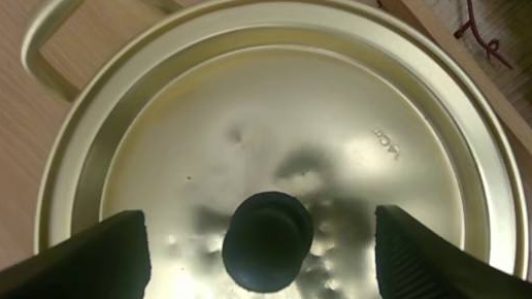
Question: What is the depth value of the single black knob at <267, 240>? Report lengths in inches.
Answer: Looks like 4.5 inches.

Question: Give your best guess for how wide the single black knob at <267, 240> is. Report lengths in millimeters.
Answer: Around 24 millimeters, I'd say.

